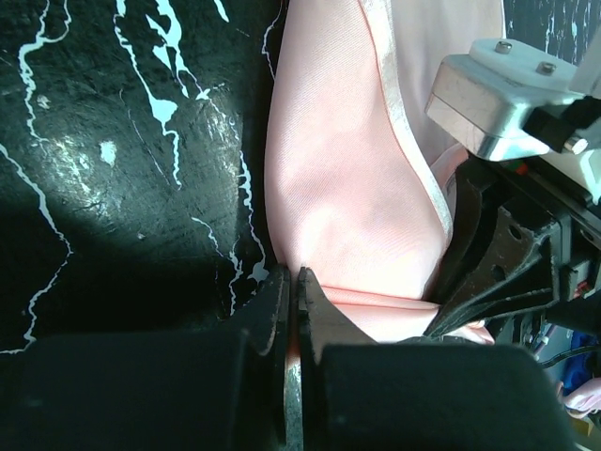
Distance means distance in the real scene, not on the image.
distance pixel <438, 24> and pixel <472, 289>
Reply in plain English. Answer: Around 6.0 in.
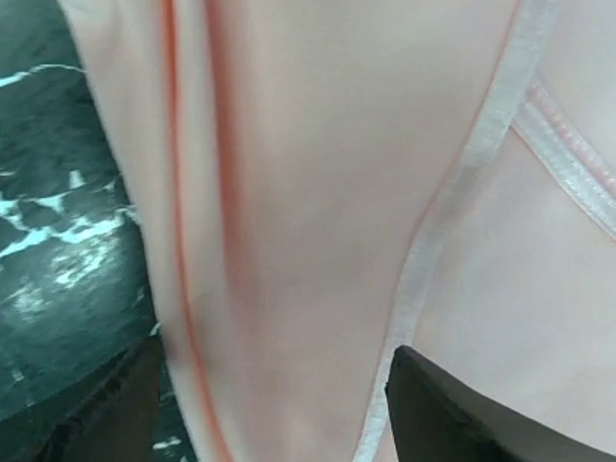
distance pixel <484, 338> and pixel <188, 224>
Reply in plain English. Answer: Around 3.9 in.
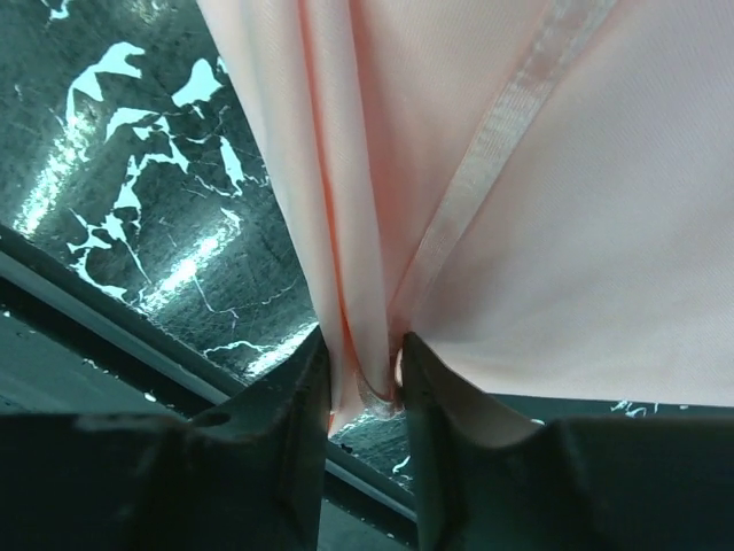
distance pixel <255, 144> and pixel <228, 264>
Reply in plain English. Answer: Around 1.7 in.
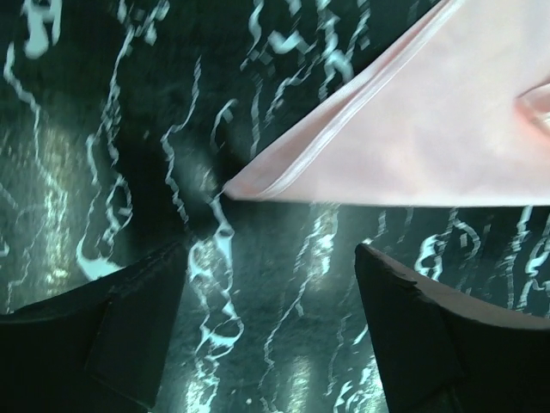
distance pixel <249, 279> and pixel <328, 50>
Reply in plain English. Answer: Around 5.4 in.
